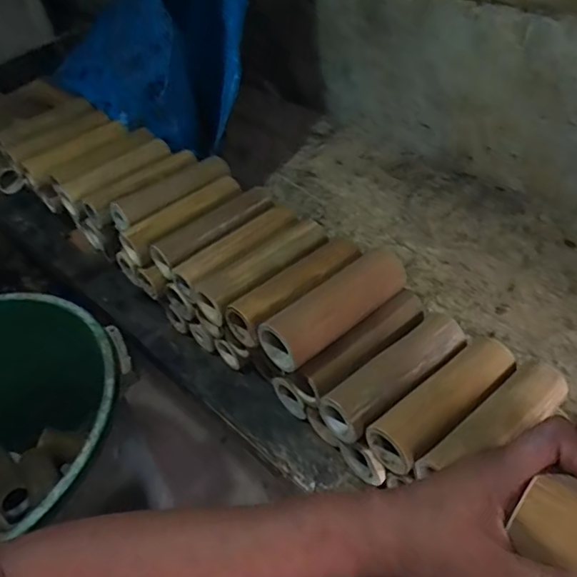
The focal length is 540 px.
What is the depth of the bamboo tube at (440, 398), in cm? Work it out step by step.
Opposite edges: (378, 460), (501, 343)
True span ≈ 17.5 cm
Apparent span = √((501 − 378)² + (460 − 343)²) = 170 px
Depth = focal length × true span / apparent span = 540 × 17.5 / 170 = 55.6 cm
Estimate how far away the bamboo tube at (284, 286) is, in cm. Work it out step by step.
Opposite edges: (233, 335), (343, 238)
True span ≈ 17.3 cm
Apparent span = √((343 − 233)² + (335 − 238)²) = 147 px
Depth = focal length × true span / apparent span = 540 × 17.3 / 147 = 63.6 cm
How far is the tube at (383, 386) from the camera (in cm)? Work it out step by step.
Opposite edges: (328, 428), (458, 324)
True span ≈ 18.1 cm
Apparent span = √((458 − 328)² + (428 − 324)²) = 166 px
Depth = focal length × true span / apparent span = 540 × 18.1 / 166 = 58.9 cm
